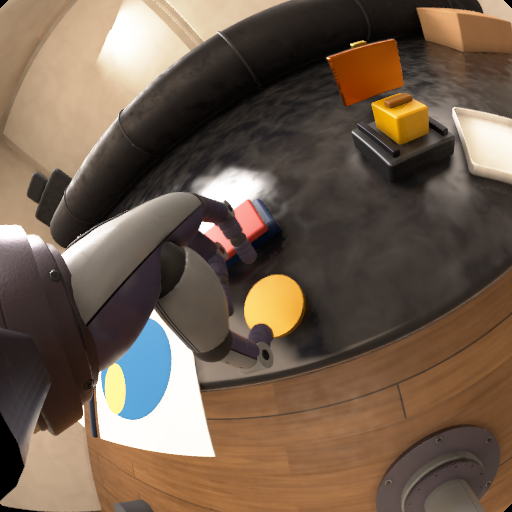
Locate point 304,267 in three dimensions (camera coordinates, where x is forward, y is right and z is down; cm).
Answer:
(21.4, 4.9, 1.2)

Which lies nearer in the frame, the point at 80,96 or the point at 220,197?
the point at 220,197

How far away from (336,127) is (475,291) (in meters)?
0.303

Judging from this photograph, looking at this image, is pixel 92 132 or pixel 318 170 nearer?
pixel 318 170

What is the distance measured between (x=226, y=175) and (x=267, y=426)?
1002 millimetres

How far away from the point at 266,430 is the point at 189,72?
4.576ft

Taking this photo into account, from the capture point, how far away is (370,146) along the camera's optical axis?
7.88 inches

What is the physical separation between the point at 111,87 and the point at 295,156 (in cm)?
285.9

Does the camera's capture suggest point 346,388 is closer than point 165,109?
No

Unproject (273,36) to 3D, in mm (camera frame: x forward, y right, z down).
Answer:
(386, 51, -635)

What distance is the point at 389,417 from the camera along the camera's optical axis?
540 millimetres

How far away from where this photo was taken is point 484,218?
123 mm

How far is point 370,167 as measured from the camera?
0.223 meters

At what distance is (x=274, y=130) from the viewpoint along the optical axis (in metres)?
0.378

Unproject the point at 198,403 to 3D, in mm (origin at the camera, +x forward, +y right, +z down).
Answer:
(196, -65, 166)

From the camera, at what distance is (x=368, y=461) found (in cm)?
47.6

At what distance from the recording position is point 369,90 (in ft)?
0.588

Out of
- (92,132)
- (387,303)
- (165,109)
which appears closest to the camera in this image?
(387,303)

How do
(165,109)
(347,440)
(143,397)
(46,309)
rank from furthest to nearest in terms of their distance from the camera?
(347,440) → (165,109) → (143,397) → (46,309)

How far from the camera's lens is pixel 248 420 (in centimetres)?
81.1

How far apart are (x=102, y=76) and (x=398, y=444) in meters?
3.787

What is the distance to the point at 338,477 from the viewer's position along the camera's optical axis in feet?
1.601

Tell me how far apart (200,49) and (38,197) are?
2195 millimetres
